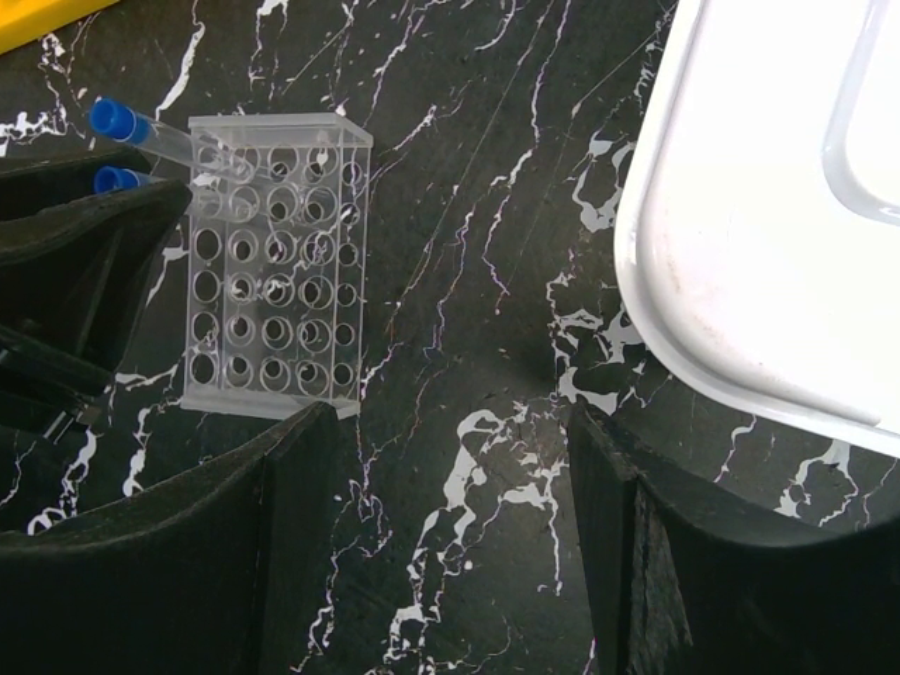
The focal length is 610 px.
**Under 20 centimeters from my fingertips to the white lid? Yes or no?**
yes

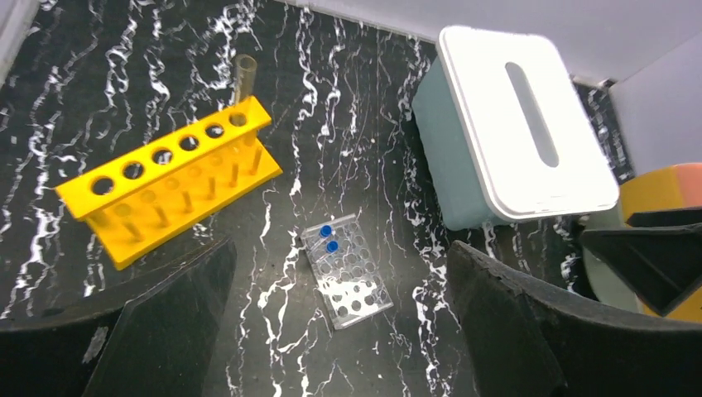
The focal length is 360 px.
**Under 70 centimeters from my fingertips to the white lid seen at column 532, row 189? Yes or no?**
yes

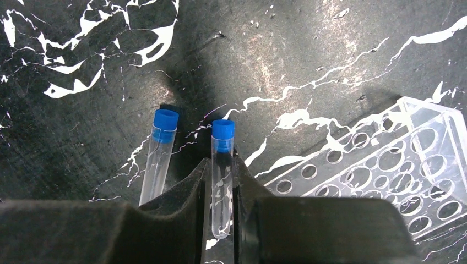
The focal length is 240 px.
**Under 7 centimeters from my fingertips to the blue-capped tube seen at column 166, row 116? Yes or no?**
yes

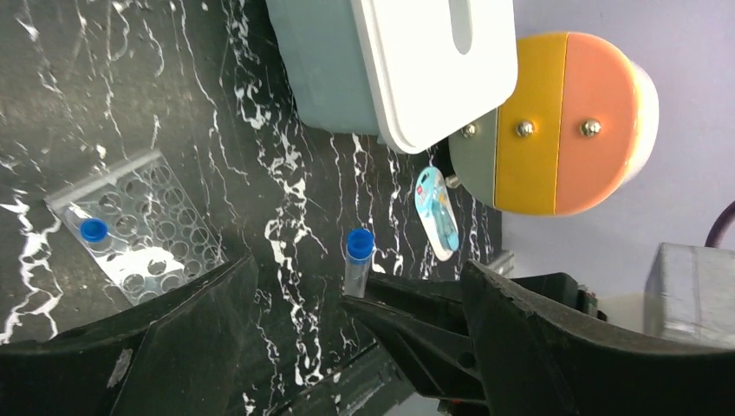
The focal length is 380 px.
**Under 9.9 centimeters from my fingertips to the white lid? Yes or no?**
no

